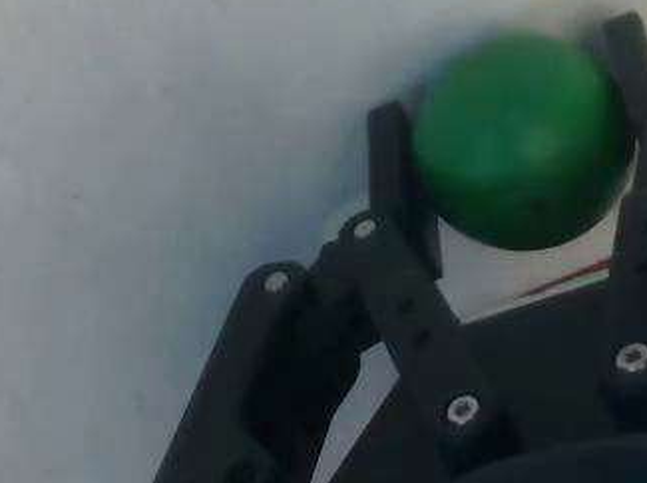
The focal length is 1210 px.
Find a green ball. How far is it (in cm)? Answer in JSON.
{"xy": [522, 138], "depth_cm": 23.3}
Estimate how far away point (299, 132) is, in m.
0.268
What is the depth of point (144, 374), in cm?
30.9
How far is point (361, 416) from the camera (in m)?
0.330
